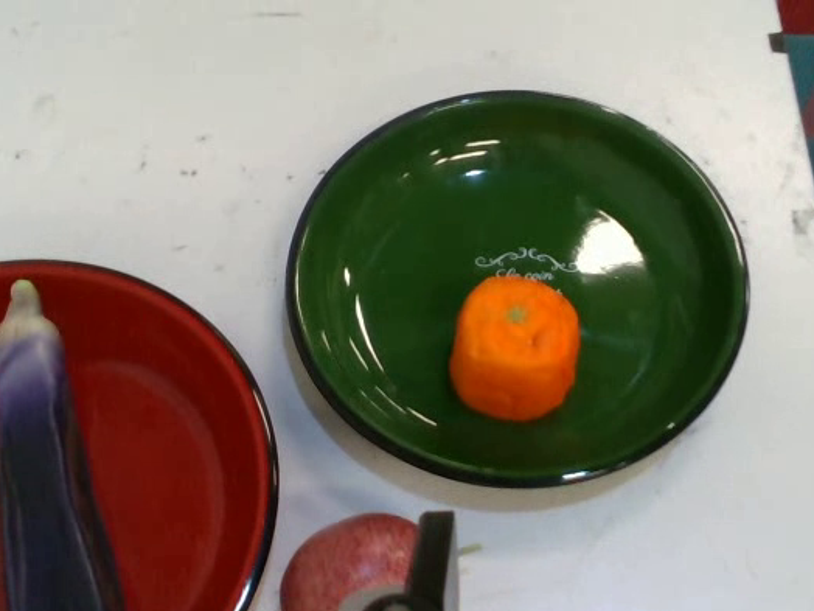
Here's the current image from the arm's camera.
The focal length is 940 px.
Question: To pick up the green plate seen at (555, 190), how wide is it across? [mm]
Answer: Probably around 222 millimeters.

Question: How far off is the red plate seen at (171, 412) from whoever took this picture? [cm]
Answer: 45.0 centimeters or so.

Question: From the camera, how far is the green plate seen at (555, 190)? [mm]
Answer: About 514 millimeters.

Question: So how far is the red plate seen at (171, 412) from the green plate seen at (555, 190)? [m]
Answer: Roughly 0.231 meters in a straight line.

